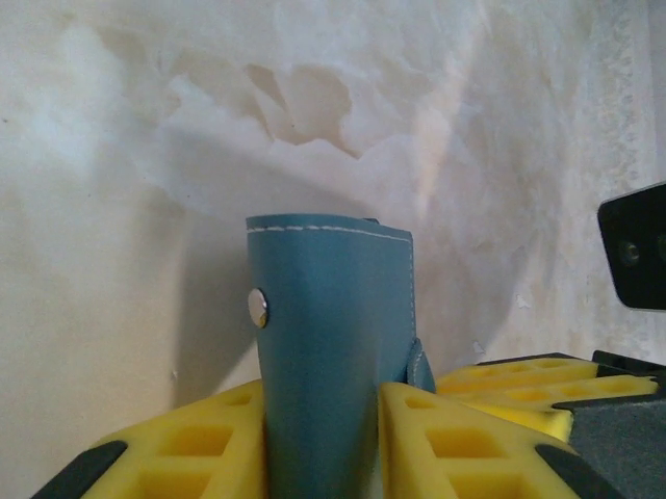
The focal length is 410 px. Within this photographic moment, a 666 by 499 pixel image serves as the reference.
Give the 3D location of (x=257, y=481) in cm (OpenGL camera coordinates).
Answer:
(-1.1, -3.8, -6.8)

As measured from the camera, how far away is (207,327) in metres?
0.098

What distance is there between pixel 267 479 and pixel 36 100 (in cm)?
8.5

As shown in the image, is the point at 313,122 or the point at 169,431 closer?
the point at 169,431

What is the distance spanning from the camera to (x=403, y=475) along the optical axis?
0.067 m

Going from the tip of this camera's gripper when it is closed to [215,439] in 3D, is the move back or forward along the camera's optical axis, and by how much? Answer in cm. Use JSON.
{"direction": "back", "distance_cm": 2.2}

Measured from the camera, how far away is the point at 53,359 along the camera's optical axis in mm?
77

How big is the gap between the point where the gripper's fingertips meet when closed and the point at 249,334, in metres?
0.027

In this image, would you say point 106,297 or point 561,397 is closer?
point 106,297

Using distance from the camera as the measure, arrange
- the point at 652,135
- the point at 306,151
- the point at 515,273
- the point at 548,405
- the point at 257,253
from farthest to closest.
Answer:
the point at 652,135, the point at 515,273, the point at 306,151, the point at 548,405, the point at 257,253

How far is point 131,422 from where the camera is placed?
8.5cm

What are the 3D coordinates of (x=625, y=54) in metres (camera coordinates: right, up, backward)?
(0.323, 0.214, -0.436)

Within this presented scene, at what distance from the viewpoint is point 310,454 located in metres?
0.069

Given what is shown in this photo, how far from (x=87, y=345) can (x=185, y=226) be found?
0.032m

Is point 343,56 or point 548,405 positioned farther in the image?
point 343,56

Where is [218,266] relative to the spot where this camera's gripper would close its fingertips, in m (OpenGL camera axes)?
(-0.027, 0.031, -0.007)

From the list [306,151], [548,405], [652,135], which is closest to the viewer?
[548,405]

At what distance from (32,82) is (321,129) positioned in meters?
0.074

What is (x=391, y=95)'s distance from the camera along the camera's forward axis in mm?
152

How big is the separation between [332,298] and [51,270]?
2.14 inches

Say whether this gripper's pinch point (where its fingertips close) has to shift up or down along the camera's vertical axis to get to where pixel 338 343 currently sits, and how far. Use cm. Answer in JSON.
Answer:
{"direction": "up", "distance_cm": 1.9}

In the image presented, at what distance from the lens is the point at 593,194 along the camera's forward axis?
0.321 meters

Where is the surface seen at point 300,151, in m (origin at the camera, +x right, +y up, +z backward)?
(-0.008, 0.030, -0.121)

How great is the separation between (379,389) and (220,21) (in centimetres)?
9.9

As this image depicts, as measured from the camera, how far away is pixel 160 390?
90 millimetres

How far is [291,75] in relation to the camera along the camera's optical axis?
12.0cm
